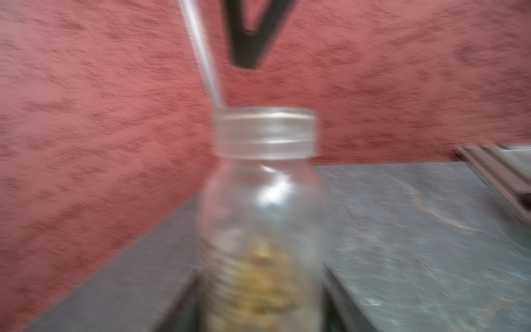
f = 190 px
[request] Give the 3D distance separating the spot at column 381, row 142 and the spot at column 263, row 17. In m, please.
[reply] About 0.583 m
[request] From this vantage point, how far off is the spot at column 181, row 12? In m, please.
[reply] About 0.634 m
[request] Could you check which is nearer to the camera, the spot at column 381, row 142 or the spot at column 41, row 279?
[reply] The spot at column 41, row 279
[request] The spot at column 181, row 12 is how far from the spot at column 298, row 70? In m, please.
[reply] About 0.444 m
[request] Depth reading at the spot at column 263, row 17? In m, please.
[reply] About 0.094 m
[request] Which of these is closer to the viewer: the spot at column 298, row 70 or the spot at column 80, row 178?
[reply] The spot at column 80, row 178
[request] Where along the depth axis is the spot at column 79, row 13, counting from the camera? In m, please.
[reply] About 0.406 m
